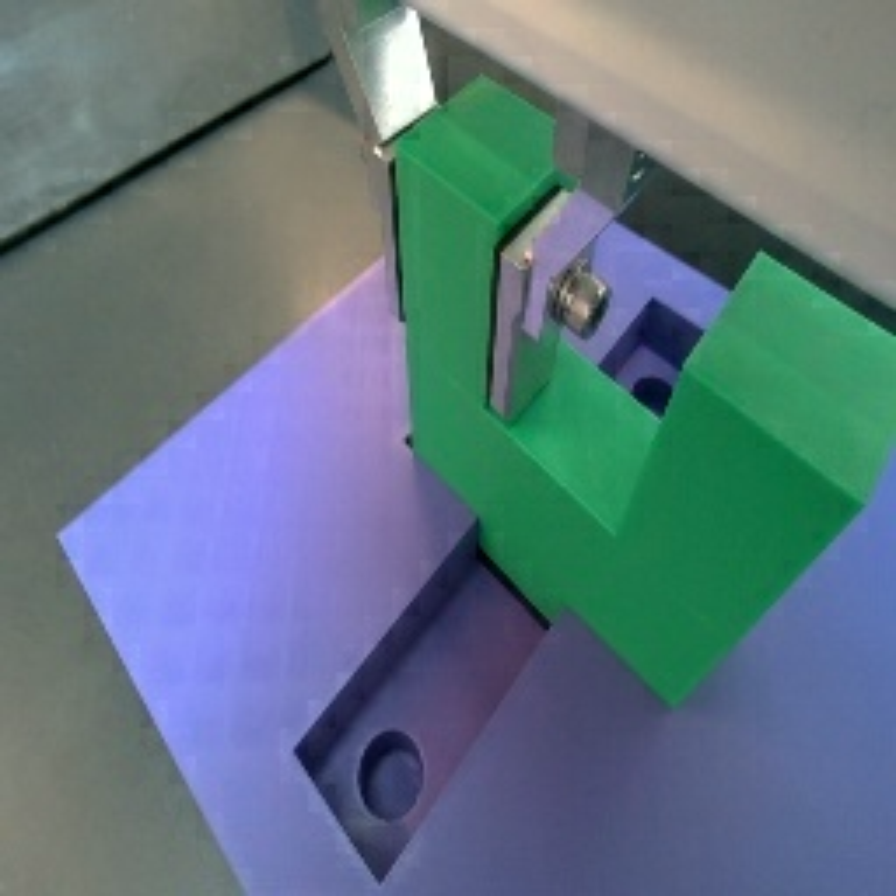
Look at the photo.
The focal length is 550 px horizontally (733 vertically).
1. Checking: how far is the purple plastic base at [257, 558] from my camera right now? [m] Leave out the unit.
0.172
